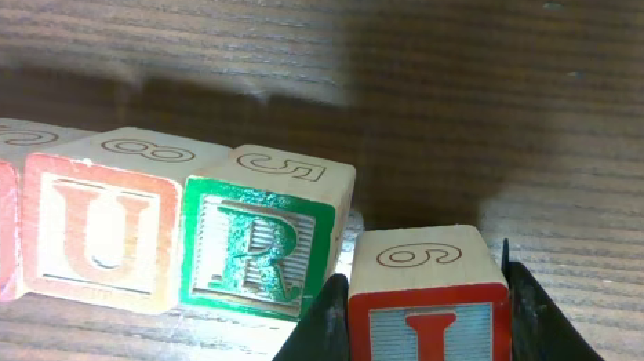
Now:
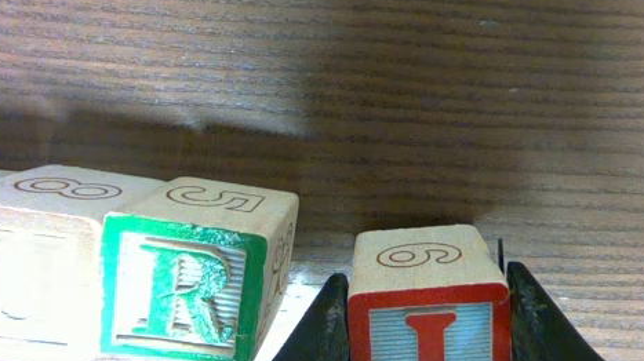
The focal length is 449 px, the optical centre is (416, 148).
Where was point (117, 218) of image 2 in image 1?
[198, 181]
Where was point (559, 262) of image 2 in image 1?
[605, 246]
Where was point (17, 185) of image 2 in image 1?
[103, 145]
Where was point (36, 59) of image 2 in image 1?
[116, 26]
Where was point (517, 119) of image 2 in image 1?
[575, 103]
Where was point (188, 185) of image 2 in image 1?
[254, 152]
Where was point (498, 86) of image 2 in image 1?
[558, 69]
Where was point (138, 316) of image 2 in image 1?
[213, 272]
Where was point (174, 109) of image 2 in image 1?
[241, 79]
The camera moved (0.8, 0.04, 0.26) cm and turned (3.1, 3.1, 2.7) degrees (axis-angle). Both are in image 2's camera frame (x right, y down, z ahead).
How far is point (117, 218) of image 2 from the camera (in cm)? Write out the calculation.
Same point in image 1: (198, 181)
Lens distortion: small
Without the rotation = (198, 181) rotated by (-3.1, -3.1, -2.7) degrees = (168, 218)
Shift in x = 168 - 117 = 51 px
Pixels from centre = 168 - 416 = -248 px
Depth = (focal length · move right - pixels from centre · move ahead) / shift = (449 · 0.8 - (-248) · 0.26) / 51 = (359.2 - (-64.48)) / 51 = 423.68 / 51 = 8.3 cm
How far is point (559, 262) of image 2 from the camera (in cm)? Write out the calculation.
Same point in image 1: (605, 246)
Lens distortion: small
Without the rotation = (605, 246) rotated by (-3.1, -3.1, -2.7) degrees = (584, 261)
Shift in x = 584 - 559 = 25 px
Pixels from centre = 584 - 416 = 168 px
Depth = (focal length · move right - pixels from centre · move ahead) / shift = (449 · 0.8 - 168 · 0.26) / 25 = (359.2 - 43.68) / 25 = 315.52 / 25 = 12.6 cm
